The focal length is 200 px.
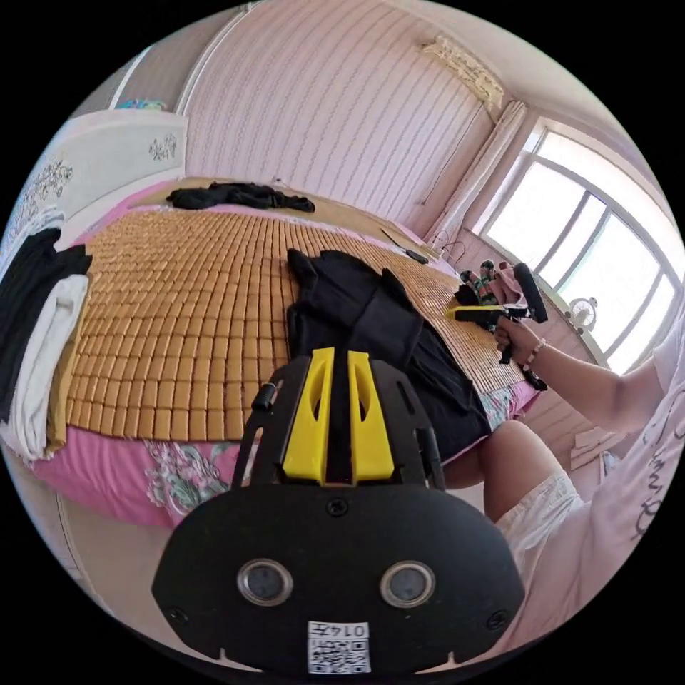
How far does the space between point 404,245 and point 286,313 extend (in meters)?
1.06

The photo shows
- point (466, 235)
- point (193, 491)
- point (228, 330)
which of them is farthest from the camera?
point (466, 235)

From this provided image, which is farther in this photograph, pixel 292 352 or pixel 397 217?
pixel 397 217

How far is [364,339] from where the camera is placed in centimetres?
35.0

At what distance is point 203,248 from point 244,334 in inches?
12.29

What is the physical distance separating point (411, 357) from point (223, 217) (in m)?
0.74

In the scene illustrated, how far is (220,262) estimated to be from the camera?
0.36m

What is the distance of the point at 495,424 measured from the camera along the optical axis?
408 mm

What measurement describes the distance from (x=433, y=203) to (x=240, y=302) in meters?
2.23

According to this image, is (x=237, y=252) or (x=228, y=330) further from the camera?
(x=237, y=252)

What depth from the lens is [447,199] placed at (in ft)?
5.27

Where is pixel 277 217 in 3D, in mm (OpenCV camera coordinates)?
(-273, -527, 675)

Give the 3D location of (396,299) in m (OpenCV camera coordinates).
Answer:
(0.141, -0.142, 0.542)

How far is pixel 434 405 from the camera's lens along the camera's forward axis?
33.0cm

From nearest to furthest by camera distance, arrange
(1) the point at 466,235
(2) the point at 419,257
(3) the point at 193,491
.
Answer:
(3) the point at 193,491 < (2) the point at 419,257 < (1) the point at 466,235

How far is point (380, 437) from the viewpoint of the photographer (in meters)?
0.07

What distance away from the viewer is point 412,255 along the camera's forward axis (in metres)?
0.99

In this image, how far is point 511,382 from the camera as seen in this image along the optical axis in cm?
55.0

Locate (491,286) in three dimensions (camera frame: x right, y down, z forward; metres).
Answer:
(0.594, -0.259, 0.670)

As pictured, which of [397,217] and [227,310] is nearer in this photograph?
[227,310]

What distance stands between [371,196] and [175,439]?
204.5cm

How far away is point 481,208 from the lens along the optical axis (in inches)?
54.41
